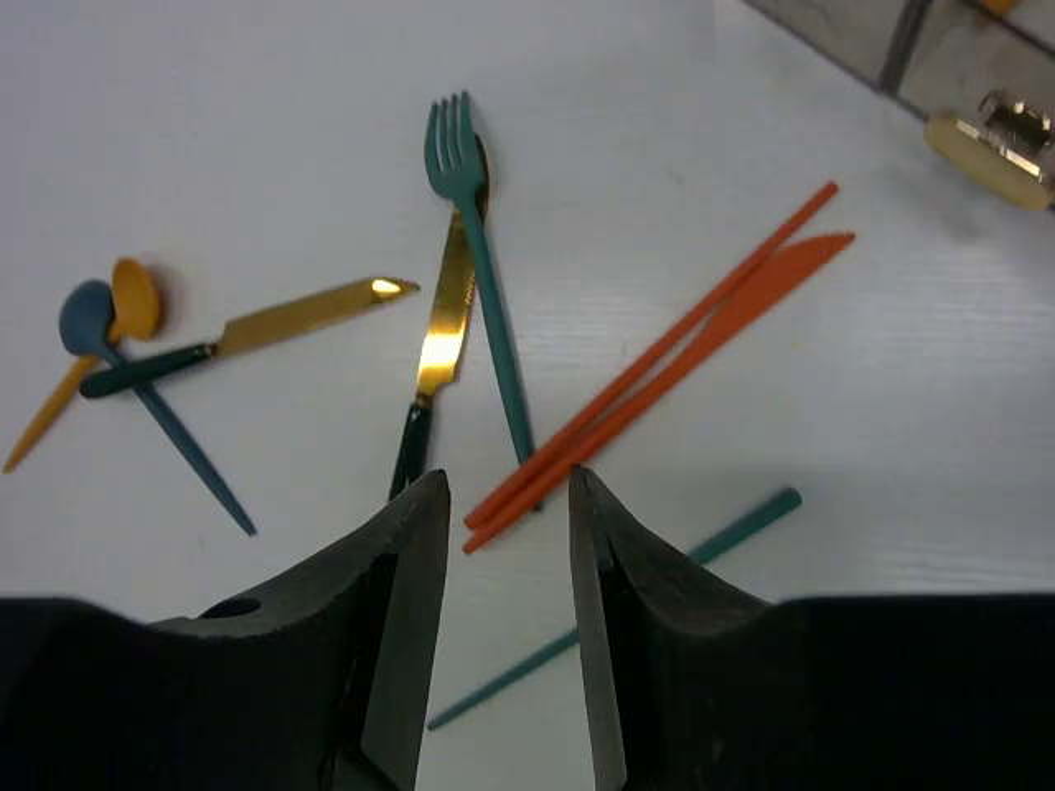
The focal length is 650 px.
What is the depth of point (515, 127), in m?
0.27
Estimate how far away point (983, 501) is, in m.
0.21
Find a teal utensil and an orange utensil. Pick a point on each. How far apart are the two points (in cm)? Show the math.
Teal utensil: pixel (86, 317), depth ≈ 33.8 cm
Orange utensil: pixel (551, 452), depth ≈ 25.8 cm
Offset across the image ≈ 25.0 cm
Depth offset = 33.8 - 25.8 = 8.0 cm
Straight-line distance = √(offset across the image² + depth offset²) = √(25.0² + 8.0²) = 26.2 cm
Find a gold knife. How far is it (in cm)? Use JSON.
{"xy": [299, 317], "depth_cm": 30.3}
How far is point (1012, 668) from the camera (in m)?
0.03
